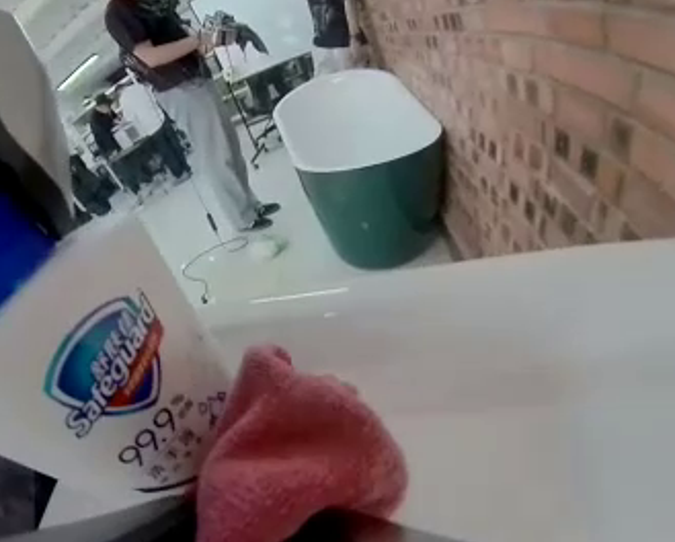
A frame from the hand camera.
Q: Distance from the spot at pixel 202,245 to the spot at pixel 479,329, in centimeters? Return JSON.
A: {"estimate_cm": 222.1}
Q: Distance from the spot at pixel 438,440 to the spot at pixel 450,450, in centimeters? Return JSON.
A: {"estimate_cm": 0.6}
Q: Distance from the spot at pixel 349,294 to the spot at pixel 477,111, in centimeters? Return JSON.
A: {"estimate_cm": 89.9}
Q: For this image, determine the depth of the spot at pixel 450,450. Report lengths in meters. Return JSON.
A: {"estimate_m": 0.105}
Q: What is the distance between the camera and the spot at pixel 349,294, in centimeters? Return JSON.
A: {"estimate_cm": 15.8}
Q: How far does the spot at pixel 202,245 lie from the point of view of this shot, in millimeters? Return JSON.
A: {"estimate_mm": 2103}
